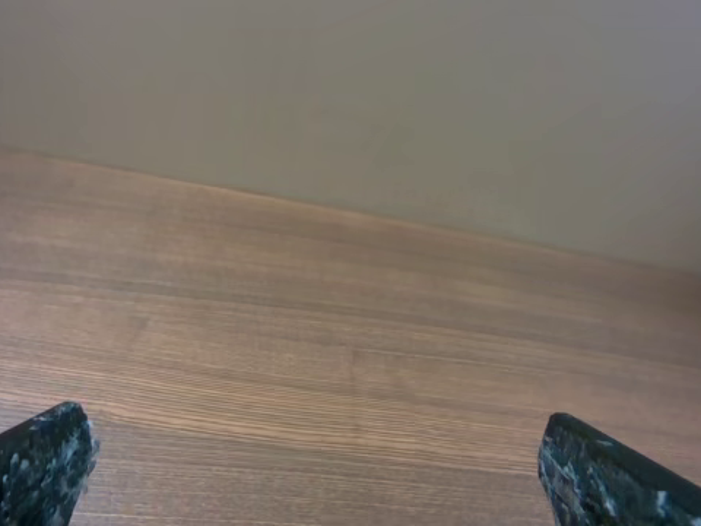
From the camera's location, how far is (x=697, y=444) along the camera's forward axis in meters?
0.390

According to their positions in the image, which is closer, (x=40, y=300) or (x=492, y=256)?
(x=40, y=300)

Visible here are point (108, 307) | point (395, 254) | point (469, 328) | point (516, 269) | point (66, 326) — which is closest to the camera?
point (66, 326)

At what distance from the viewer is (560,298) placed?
554 mm

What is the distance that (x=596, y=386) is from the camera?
42.6 centimetres

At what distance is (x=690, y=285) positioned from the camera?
68.4 centimetres

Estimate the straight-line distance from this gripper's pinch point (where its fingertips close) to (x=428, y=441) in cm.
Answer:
25.2

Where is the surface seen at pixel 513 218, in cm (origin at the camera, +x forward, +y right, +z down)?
(66.2, 22.2, -6.1)

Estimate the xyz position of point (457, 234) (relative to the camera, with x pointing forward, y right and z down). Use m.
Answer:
(0.644, 0.142, -0.038)

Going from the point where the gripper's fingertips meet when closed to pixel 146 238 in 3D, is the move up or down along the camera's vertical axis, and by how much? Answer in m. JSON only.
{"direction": "up", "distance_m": 0.058}

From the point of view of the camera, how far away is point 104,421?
0.898 feet

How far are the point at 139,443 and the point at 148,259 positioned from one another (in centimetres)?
20.3

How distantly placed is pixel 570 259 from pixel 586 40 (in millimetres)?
275

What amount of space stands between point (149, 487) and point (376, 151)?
0.460m

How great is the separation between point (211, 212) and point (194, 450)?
0.317 meters

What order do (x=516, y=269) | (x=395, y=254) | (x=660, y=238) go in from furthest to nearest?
1. (x=660, y=238)
2. (x=516, y=269)
3. (x=395, y=254)

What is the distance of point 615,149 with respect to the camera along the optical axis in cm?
61.9

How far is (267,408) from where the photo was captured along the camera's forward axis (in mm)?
313

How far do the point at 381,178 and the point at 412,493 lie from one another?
1.358ft

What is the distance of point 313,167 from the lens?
23.73 inches

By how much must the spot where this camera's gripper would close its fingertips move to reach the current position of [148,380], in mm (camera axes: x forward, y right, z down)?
(214, -129, 45)

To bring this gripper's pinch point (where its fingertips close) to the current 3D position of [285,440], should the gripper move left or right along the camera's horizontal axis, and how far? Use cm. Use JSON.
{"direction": "left", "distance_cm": 3.4}

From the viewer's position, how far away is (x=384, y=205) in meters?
0.639

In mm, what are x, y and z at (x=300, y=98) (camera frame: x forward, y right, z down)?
(558, -60, -195)

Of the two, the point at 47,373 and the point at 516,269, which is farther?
the point at 516,269

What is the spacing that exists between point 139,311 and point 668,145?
2.137 feet

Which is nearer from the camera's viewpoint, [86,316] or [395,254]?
[86,316]
